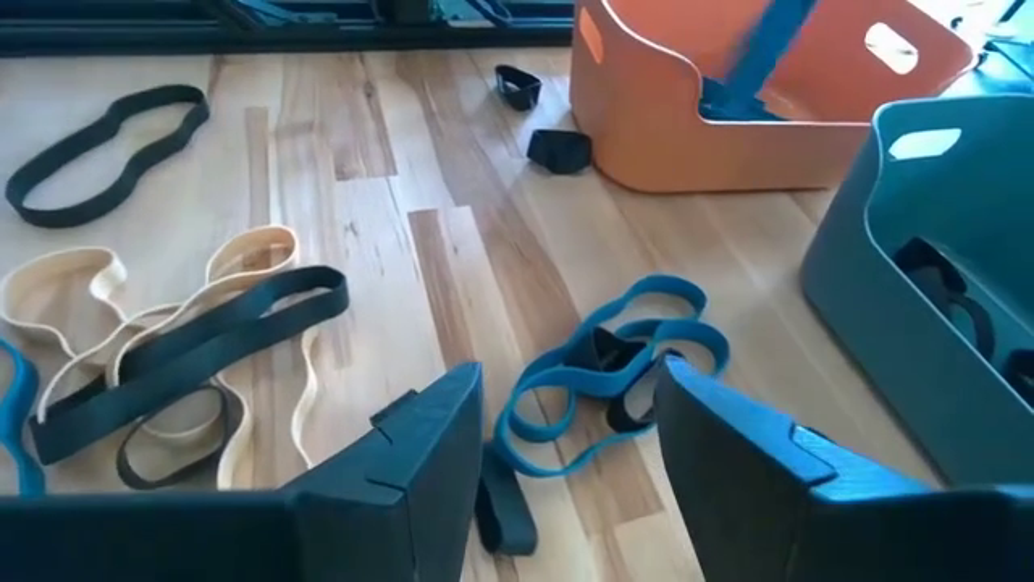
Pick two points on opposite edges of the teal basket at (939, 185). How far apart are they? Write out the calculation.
Physical span ≈ 19.9 cm
Edge pixels: (917, 101), (917, 440)
Span in pixels = 440 - 101 = 339 px
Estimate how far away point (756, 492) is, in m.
0.067
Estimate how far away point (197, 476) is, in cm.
23.4
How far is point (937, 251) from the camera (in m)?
0.378
